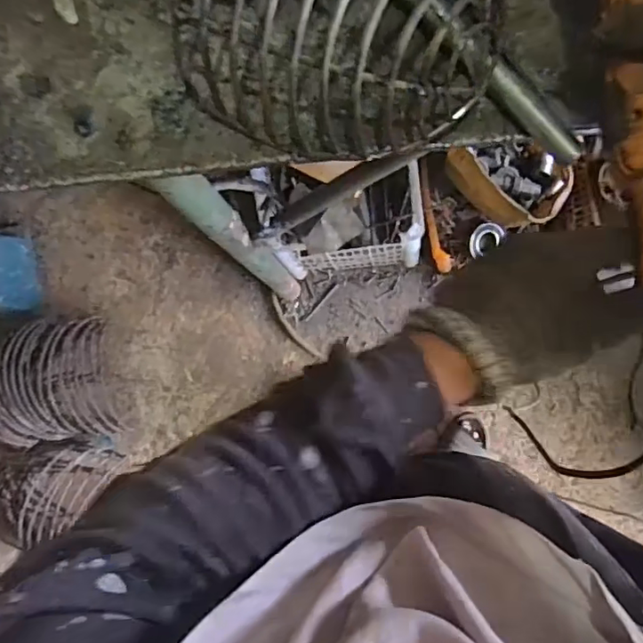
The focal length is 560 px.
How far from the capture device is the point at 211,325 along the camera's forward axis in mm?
1369

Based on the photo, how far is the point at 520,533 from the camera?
271 millimetres

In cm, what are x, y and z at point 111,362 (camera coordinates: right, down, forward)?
(-46.1, 9.8, 139.8)

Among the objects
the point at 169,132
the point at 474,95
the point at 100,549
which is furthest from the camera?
the point at 169,132

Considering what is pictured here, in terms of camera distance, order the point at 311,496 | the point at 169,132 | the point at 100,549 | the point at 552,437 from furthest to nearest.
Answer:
the point at 552,437 → the point at 169,132 → the point at 311,496 → the point at 100,549

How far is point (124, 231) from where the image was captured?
141.3 centimetres

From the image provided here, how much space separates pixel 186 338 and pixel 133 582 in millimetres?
1145

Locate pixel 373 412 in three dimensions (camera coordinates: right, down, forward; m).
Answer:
(0.029, 0.047, 0.289)

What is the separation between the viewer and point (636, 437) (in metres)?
1.18

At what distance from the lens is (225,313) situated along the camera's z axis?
1.36 metres

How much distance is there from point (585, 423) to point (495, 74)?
1.04 metres

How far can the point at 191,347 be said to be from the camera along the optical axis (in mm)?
1374

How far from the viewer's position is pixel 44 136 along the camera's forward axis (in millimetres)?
467

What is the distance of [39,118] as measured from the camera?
1.537ft

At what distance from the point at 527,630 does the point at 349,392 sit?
13.9 cm

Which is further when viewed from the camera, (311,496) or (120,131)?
(120,131)

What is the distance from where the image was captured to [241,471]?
0.920 feet

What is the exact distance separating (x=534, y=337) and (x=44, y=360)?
118.6 cm

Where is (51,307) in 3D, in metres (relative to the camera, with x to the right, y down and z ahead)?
(-0.600, -0.027, 1.439)

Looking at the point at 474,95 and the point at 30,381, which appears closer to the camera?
the point at 474,95

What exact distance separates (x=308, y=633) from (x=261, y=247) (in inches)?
30.45

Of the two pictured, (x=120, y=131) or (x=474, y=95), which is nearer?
(x=474, y=95)

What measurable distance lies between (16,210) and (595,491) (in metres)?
1.47
